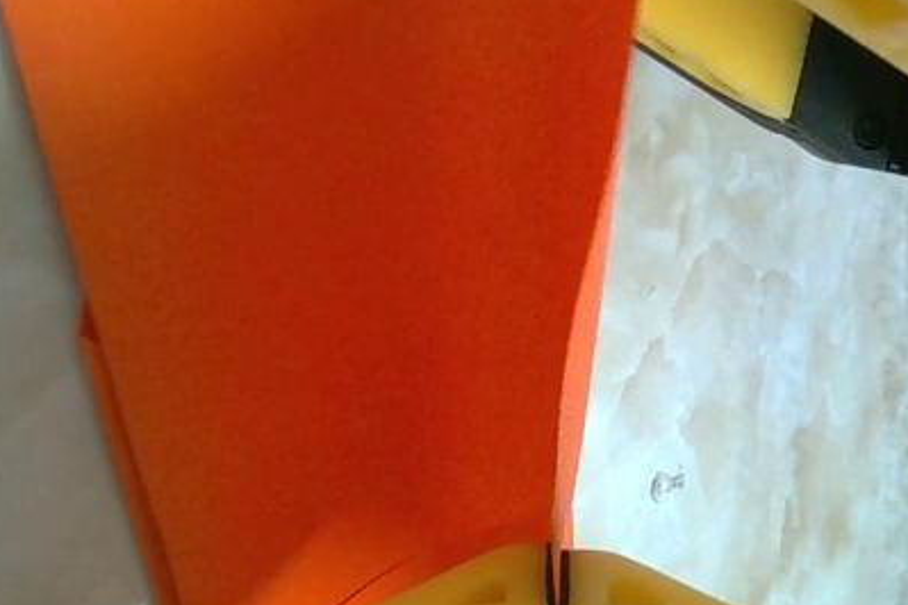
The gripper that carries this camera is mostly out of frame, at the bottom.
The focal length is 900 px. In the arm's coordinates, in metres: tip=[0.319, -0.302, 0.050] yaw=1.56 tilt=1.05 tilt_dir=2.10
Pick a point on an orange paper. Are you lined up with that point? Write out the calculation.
Orange paper: pixel (319, 173)
Going straight down, the gripper lands at: (353, 547)
Error right in the picture ≈ -0.005 m
Error up in the picture ≈ 0.046 m
Picture right, in the arm's axes = (cos(yaw), sin(yaw)) = (cos(1.56), sin(1.56)) = (0.011, 1.000)
Picture up, in the arm's axes = (-sin(yaw), cos(yaw)) = (-1.000, 0.011)
Move = error right × picture right + error up × picture up = -0.005 × (0.011, 1.000) + 0.046 × (-1.000, 0.011) = (-0.046, -0.004) m
New position = tip + move = (0.319, -0.302) + (-0.046, -0.004) = (0.273, -0.306) m
Length of the move = √((-0.046)² + (-0.004)²) = 0.046 m
Lined up (within 0.02 m)? 0.046 ≥ 0.02, so no
